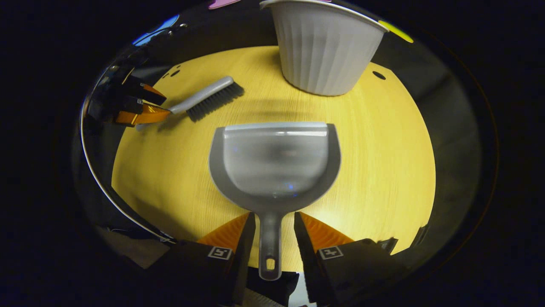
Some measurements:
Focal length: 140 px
depth from camera for the spot at <331, 201> Answer: 20.2 centimeters
Could you estimate how far the yellow wooden desk at <383, 162> is from the camera? Answer: 21.2 centimeters
Give me the range from the camera to the spot at <175, 134>. Answer: 26.5 centimeters
Can you tell me whether the spot at <177, 70> or the spot at <176, 152> is closer to the camera? Answer: the spot at <176, 152>
the depth at the spot at <189, 224>? Answer: 21.1 centimeters
Estimate how far from the lens the spot at <216, 200> is. Answer: 22.1 centimeters
What's the camera's distance to the spot at <312, 118>? Answer: 25.2 centimeters
How distant is the yellow wooden desk at <383, 162> from the spot at <312, 118>? Answer: 18.2 centimeters
